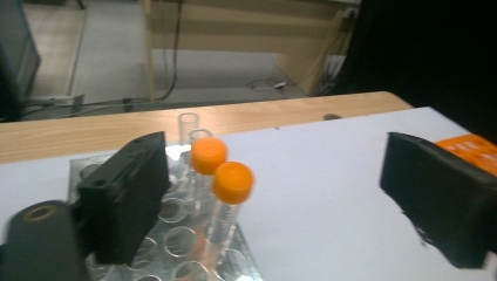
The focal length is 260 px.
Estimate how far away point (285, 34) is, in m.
1.61
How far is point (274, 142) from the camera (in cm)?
36.8
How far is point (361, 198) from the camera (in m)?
0.31
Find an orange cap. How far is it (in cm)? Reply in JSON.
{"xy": [233, 176], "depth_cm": 11.5}
